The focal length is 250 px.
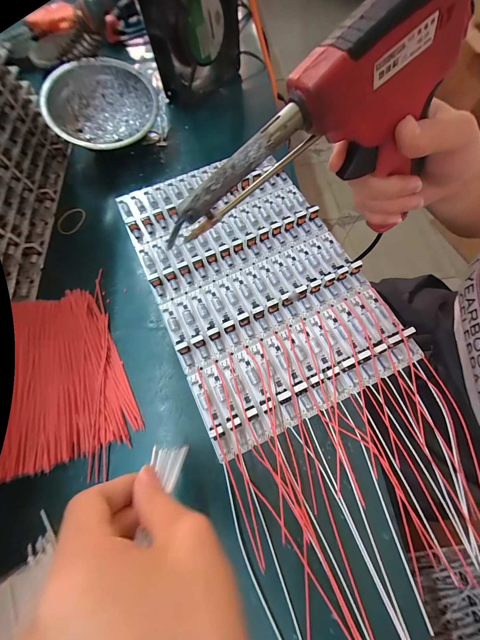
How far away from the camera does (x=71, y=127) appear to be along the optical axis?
0.32m

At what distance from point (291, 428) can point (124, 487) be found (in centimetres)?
12.4

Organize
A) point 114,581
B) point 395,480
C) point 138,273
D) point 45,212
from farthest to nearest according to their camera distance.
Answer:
point 45,212 → point 138,273 → point 395,480 → point 114,581

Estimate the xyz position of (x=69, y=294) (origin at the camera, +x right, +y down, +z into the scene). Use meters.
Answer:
(-0.171, -0.025, 0.247)

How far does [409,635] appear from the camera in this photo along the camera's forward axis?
15.5 cm

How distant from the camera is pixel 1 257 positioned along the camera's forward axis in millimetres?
246

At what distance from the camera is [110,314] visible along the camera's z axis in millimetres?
245

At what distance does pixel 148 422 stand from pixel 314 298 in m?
0.18

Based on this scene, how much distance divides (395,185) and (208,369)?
206mm

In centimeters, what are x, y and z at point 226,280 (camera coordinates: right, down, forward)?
(-1.4, -4.0, 24.9)

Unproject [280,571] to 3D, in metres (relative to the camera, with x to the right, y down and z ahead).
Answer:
(0.028, 0.176, 0.172)

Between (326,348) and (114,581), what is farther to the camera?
(326,348)

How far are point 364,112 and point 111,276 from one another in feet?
0.83

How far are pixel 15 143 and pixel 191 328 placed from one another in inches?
11.84

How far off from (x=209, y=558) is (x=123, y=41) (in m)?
0.72

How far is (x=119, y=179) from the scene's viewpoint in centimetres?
30.7

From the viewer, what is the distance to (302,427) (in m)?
0.20

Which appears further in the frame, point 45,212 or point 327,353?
point 45,212

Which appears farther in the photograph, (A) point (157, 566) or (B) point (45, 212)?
(B) point (45, 212)

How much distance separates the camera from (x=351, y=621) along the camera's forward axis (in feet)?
0.52

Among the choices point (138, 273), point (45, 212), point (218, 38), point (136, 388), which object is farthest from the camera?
point (218, 38)

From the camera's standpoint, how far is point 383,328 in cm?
22.2

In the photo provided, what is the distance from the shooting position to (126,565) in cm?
8.7
